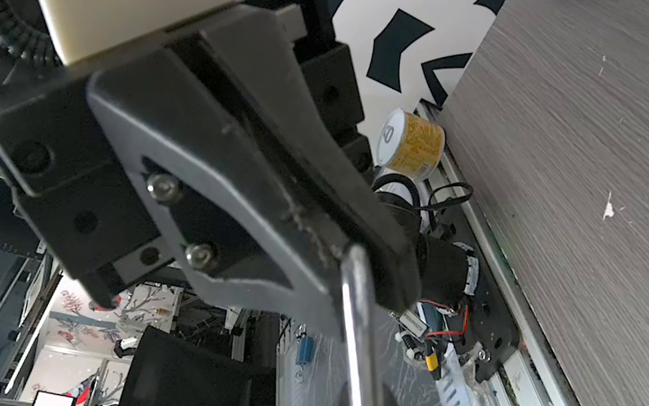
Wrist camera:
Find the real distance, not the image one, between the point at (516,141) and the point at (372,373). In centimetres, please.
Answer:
About 45.0 centimetres
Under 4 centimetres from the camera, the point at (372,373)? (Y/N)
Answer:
N
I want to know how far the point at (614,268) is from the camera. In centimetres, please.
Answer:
About 32.7 centimetres
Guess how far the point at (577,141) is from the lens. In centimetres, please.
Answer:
About 39.6 centimetres
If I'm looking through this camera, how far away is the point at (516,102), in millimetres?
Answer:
About 495 millimetres
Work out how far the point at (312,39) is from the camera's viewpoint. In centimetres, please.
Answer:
About 16.4 centimetres
